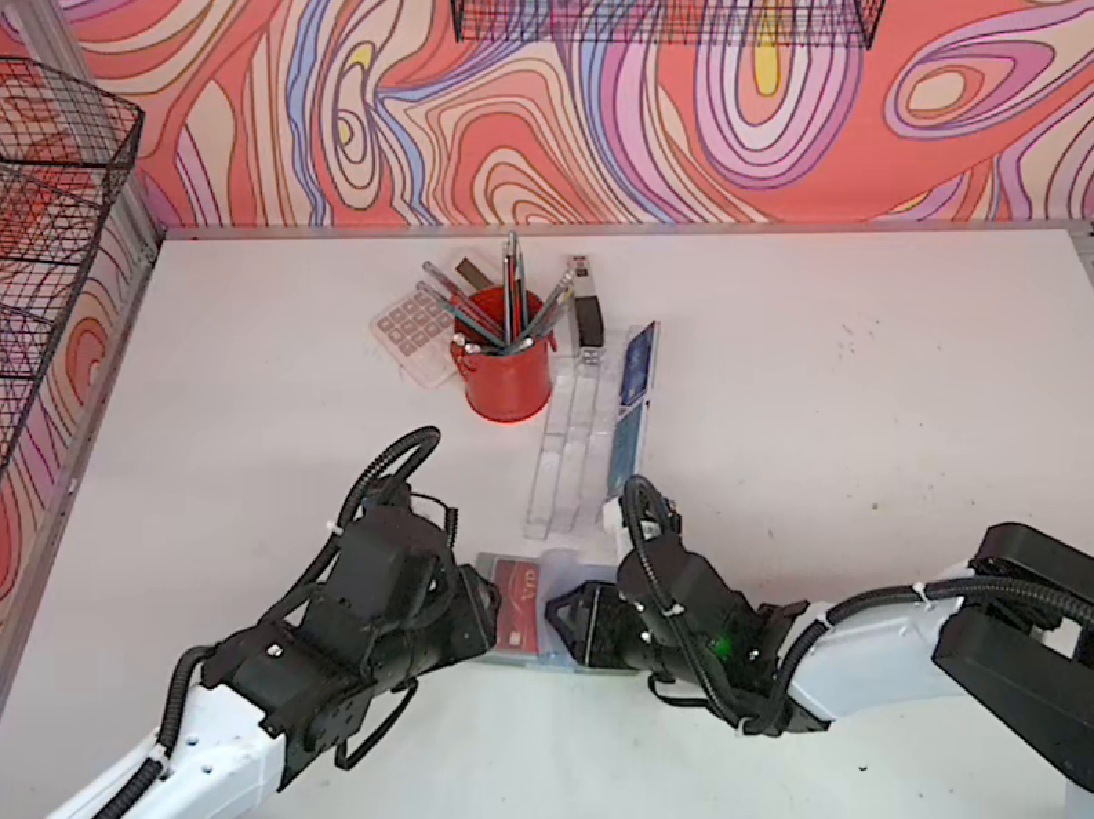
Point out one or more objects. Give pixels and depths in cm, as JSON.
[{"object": "red pen cup", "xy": [502, 353], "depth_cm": 100.5}, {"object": "pink calculator", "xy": [417, 327], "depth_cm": 112.2}]
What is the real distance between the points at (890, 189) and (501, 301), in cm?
52.8
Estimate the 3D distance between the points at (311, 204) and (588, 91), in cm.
37.8
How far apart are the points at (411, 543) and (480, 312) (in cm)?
42.0
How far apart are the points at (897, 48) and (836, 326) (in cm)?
31.1
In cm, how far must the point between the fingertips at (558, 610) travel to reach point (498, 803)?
16.5
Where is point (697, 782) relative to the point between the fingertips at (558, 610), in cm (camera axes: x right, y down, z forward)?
11.7, 11.8, -8.0
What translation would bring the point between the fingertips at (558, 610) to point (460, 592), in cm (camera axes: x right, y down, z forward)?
-6.5, -6.1, -17.1
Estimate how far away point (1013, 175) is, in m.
1.25
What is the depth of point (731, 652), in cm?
72.6
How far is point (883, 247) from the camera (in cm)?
125.4
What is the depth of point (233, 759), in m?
0.53
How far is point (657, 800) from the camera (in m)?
0.82
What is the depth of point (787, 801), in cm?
82.0
